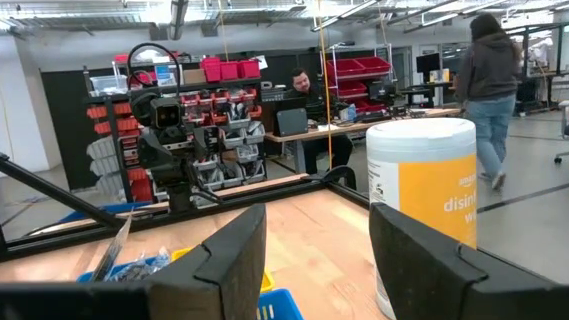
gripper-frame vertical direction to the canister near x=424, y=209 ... down
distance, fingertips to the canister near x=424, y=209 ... 9.1 inches
